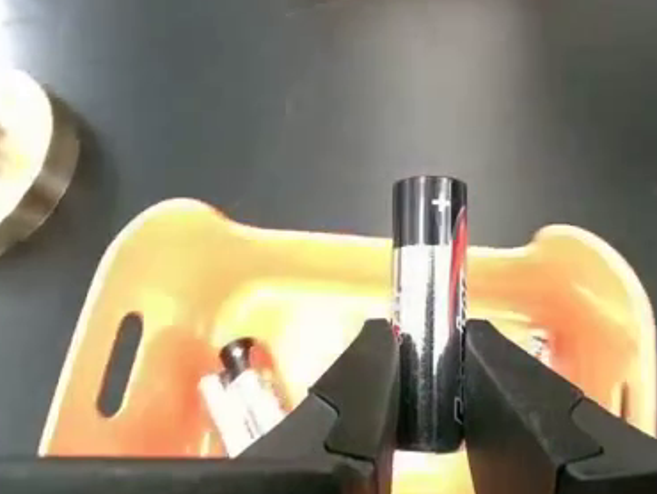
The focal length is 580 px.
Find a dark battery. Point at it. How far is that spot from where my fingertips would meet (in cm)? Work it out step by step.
Where the fingertips would meet: pixel (429, 356), depth ≈ 11.0 cm
Dark battery: pixel (428, 308), depth ≈ 10.1 cm
Ahead = object depth - fingertip depth = 10.1 - 11.0 = -0.9 cm
Right of the fingertips ≈ -0.1 cm
Down from the fingertips ≈ -1.0 cm
Total distance = √(ahead² + right² + down²) = √((-0.9)² + (-0.1)² + (-1.0)²) = 1.3 cm
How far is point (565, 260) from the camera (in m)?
0.155
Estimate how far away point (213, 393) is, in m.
0.206
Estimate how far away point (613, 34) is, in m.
0.232
